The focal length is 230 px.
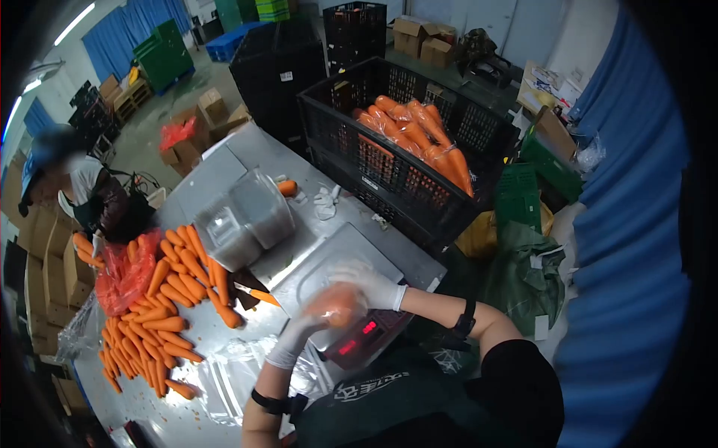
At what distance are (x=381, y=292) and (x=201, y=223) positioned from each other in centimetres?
55.7

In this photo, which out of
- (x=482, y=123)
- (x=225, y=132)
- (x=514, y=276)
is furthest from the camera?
(x=225, y=132)

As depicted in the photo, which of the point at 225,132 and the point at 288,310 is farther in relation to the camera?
the point at 225,132

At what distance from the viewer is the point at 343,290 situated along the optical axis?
1.428 ft

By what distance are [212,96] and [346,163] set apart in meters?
2.50

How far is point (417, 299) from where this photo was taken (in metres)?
0.43

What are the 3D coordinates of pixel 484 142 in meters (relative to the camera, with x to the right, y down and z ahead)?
(0.482, -0.276, 0.667)

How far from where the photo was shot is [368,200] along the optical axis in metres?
0.78

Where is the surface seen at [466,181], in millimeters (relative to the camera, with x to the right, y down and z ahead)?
(373, -123, 642)

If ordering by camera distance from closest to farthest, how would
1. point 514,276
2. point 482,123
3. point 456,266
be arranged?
point 482,123 < point 514,276 < point 456,266

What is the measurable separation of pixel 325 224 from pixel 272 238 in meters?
0.18

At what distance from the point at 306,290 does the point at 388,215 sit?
361mm

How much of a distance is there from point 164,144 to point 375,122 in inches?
69.09

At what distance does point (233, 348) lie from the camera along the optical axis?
0.60 meters

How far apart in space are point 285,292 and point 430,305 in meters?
0.37

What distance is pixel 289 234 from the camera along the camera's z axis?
763 mm

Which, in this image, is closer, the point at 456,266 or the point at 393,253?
the point at 393,253

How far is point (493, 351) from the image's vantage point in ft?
0.86

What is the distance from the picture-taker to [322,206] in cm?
77.9

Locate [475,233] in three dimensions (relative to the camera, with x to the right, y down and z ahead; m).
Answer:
(0.900, 0.089, 1.435)

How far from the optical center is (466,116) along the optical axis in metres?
0.65

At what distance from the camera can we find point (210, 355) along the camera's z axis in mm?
581

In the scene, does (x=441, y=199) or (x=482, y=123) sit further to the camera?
(x=482, y=123)
